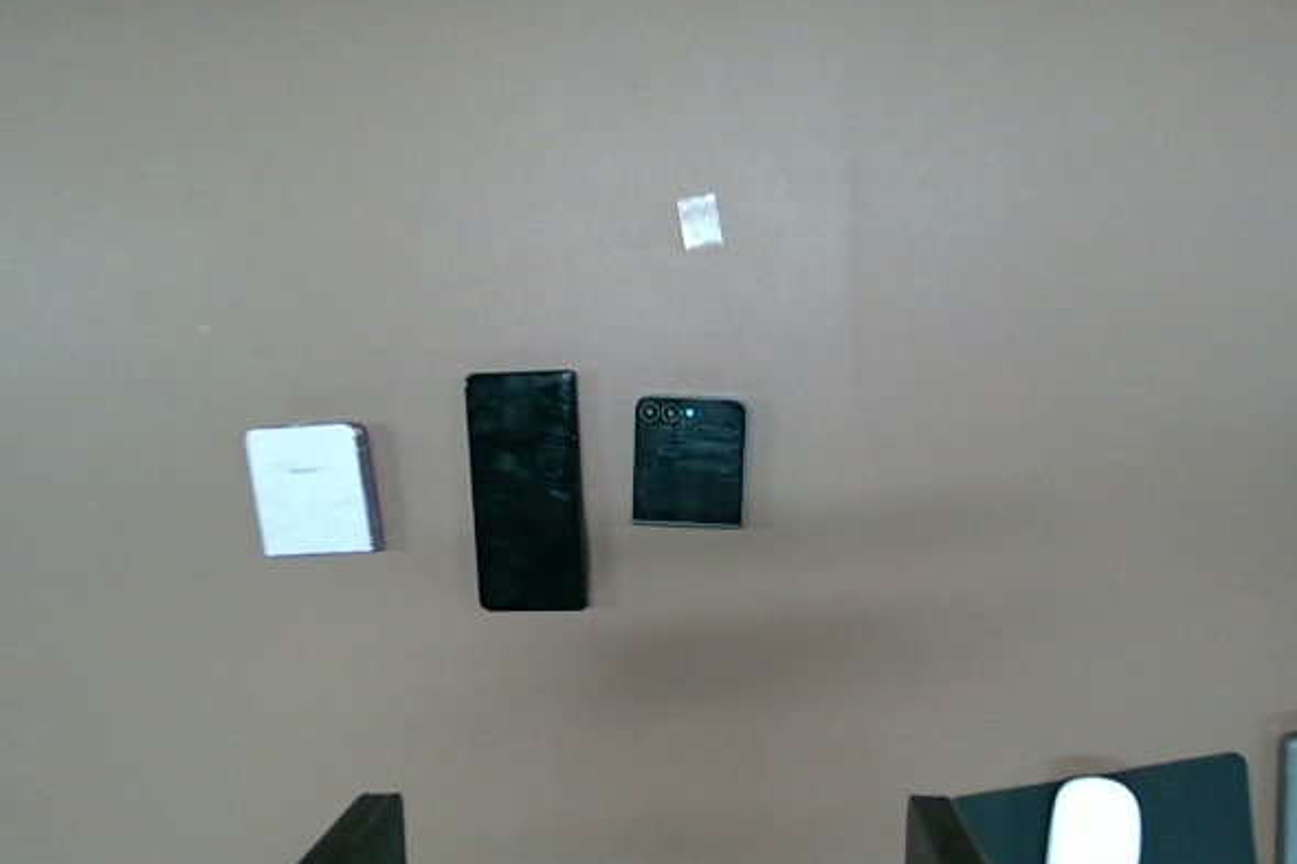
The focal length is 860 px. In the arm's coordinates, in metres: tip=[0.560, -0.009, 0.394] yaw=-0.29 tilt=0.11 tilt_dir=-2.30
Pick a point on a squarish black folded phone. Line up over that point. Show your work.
Squarish black folded phone: pixel (689, 458)
Where the gripper would land: (722, 476)
Gap right in the image ~ -0.021 m
Gap up in the image ~ 0.011 m
Image right, in the arm's axes = (cos(yaw), sin(yaw)) = (cos(-0.29), sin(-0.29)) = (0.958, -0.286)
Image up, in the arm's axes = (-sin(yaw), cos(yaw)) = (0.286, 0.958)
Move = gap right * image right + gap up * image up = -0.021 * (0.958, -0.286) + 0.011 * (0.286, 0.958) = (-0.017, 0.017) m
Target = tip + move = (0.560, -0.009) + (-0.017, 0.017) = (0.543, 0.008) m
Length of the move = sqrt((-0.017)**2 + 0.017**2) = 0.024 m
Lined up to begin with (within 0.02 m)? 0.024 >= 0.02, so no
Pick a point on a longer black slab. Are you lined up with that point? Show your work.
Longer black slab: pixel (528, 491)
Where the gripper would land: (722, 476)
Gap right in the image ~ -0.126 m
Gap up in the image ~ -0.008 m
Image right, in the arm's axes = (cos(yaw), sin(yaw)) = (cos(-0.29), sin(-0.29)) = (0.958, -0.286)
Image up, in the arm's axes = (-sin(yaw), cos(yaw)) = (0.286, 0.958)
Move = gap right * image right + gap up * image up = -0.126 * (0.958, -0.286) + (-0.008) * (0.286, 0.958) = (-0.123, 0.028) m
Target = tip + move = (0.560, -0.009) + (-0.123, 0.028) = (0.437, 0.019) m
Length of the move = sqrt((-0.123)**2 + 0.028**2) = 0.126 m
Lined up (within 0.02 m)? 0.126 >= 0.02, so no
